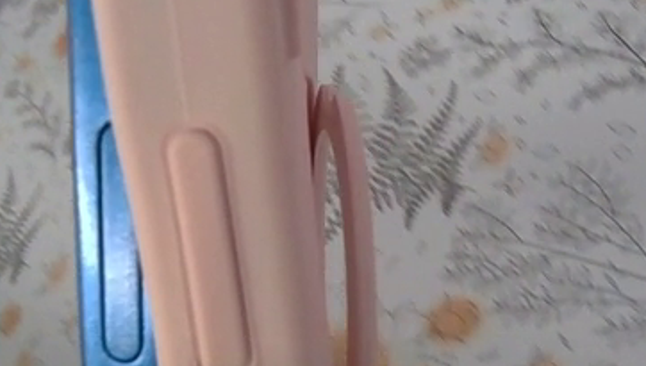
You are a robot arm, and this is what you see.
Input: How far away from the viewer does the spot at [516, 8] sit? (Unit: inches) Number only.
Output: 14.9
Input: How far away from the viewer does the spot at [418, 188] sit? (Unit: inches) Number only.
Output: 14.1
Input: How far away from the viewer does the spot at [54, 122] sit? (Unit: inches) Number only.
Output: 21.1
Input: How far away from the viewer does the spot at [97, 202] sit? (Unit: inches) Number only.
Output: 2.3
